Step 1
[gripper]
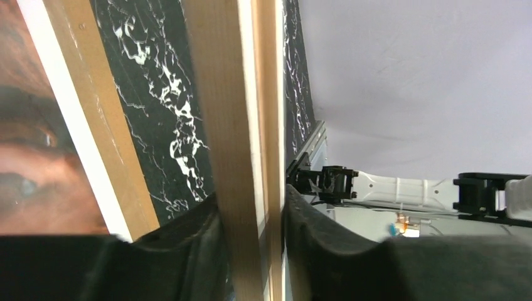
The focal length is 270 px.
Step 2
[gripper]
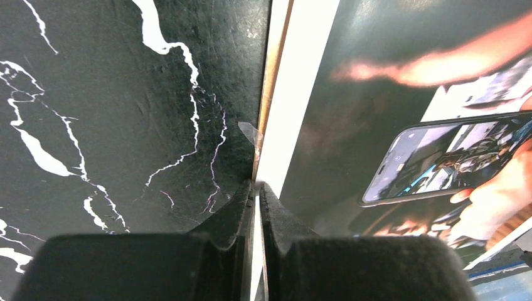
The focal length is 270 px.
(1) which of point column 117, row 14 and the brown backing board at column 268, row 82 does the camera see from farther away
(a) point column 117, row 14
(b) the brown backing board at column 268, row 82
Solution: b
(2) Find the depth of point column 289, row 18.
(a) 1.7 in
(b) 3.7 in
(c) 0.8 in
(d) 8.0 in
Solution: b
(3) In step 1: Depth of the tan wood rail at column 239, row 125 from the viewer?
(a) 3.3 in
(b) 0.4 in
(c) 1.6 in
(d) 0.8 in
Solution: a
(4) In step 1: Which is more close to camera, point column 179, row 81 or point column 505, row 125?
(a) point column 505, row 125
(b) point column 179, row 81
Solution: b
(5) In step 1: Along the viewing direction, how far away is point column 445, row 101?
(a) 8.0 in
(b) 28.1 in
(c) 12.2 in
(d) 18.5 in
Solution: b
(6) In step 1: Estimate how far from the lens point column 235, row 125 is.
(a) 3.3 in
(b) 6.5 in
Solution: a
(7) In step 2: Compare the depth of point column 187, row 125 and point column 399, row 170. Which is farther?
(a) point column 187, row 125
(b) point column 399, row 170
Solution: b
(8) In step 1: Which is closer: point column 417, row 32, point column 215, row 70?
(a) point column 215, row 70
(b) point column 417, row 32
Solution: a
